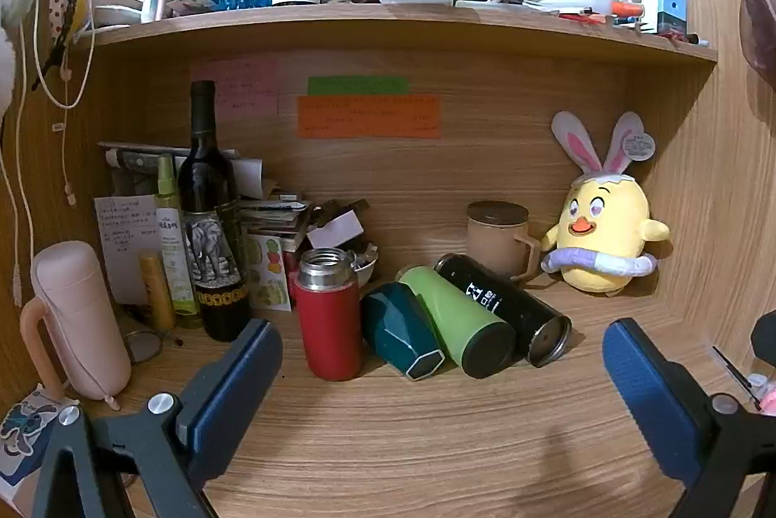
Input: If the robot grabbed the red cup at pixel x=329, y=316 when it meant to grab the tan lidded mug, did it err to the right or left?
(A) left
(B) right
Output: A
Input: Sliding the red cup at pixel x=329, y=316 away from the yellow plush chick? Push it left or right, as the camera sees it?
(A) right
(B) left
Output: B
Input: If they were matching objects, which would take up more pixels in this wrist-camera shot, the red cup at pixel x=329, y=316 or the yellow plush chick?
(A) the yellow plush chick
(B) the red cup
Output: B
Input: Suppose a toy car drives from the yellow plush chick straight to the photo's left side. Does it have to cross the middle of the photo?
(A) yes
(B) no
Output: A
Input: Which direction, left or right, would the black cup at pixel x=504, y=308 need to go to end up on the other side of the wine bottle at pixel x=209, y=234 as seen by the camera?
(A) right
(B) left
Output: B
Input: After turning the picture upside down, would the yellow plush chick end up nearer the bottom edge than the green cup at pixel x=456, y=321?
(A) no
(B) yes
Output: B
